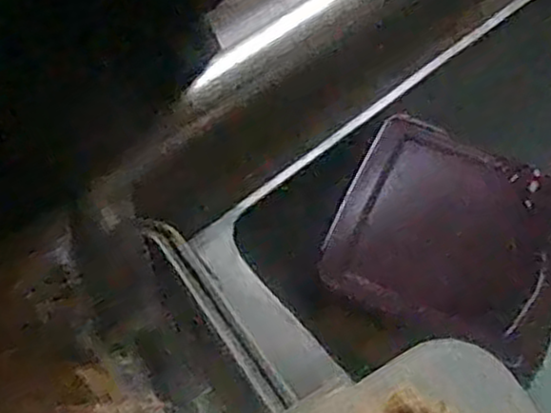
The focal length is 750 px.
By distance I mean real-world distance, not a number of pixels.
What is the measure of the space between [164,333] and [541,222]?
0.31m

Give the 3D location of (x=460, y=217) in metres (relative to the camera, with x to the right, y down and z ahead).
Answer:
(0.139, 0.008, 0.561)

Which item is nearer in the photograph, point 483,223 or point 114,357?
point 114,357

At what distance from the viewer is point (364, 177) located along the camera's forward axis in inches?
22.44

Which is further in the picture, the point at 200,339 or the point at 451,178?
the point at 451,178

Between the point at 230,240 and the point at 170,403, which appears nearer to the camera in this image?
the point at 170,403

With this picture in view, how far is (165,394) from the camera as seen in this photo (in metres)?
0.39

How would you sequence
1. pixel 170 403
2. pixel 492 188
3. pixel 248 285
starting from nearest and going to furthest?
pixel 170 403
pixel 248 285
pixel 492 188

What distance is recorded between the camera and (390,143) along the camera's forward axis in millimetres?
581

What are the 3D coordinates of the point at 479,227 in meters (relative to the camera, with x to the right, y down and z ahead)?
(0.153, 0.016, 0.559)

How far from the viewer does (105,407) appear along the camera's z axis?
363 millimetres

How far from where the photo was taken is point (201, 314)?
41.4 centimetres

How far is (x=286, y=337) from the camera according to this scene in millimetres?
503

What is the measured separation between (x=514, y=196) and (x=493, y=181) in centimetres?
2.0

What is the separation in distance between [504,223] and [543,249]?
0.03 meters

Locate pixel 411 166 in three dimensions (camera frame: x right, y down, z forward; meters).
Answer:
(0.105, -0.031, 0.576)

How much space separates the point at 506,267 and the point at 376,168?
0.12 meters

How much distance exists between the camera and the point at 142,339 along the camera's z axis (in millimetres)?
401

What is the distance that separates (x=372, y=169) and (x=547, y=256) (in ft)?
0.47

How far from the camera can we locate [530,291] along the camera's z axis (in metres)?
0.54

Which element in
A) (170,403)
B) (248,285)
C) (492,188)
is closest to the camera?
(170,403)

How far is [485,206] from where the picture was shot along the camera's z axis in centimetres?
56.6
